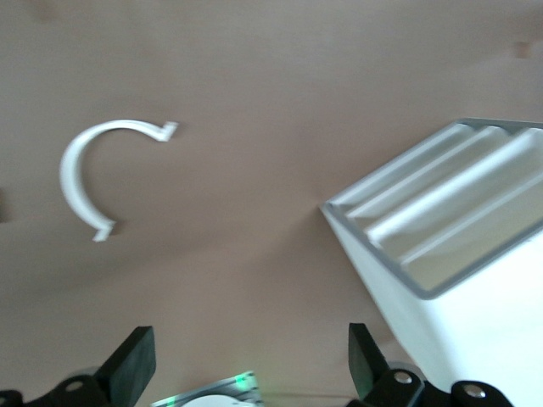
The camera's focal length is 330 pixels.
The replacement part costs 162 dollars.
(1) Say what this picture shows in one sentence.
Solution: A robot gripper's camera looks at a brownish surface with a curved white piece on the left and a white bin with a grey rim and ridged interior on the right.
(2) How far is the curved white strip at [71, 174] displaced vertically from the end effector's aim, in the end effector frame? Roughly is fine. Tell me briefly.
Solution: 82 millimeters up.
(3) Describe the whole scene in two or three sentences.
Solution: A plain brownish surface fills most of the view, with a C-shaped white piece lying on the left. A white bin with a grey rim and ridges inside is at the right edge. Two black gripper fingers reach in from the bottom, with a partly visible object with green glints between them.
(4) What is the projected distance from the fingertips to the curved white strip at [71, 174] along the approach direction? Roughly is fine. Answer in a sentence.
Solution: That'd be 281 millimeters.
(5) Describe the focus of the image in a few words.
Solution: Soft and slightly blurry.
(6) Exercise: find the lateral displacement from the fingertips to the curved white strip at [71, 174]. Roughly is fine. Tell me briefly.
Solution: Estimate: 262 millimeters to the left.
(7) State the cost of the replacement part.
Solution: The replacement part costs 162 dollars.
